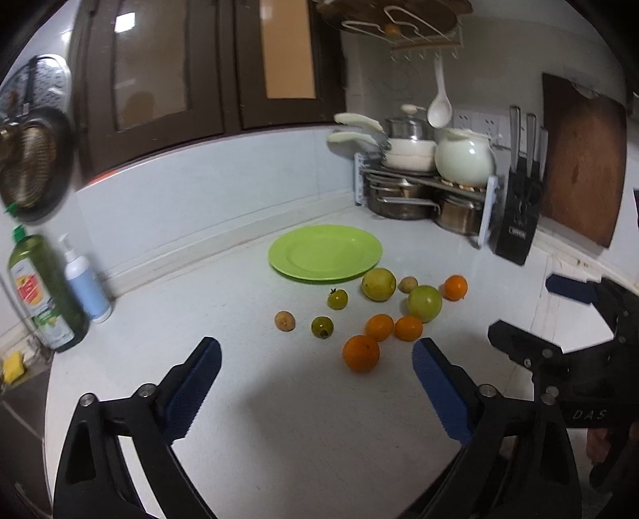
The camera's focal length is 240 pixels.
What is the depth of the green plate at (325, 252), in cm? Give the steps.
Actual size ≈ 22.2 cm
Opposite edges: (268, 252), (382, 255)
Size in the image = √((382 - 268)² + (255 - 252)²) = 114 px
Distance = focal length × actual size / size in the image = 240 × 22.2 / 114 = 46.7 cm
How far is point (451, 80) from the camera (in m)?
0.47
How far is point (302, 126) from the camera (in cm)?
61.7
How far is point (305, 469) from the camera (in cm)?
16.9
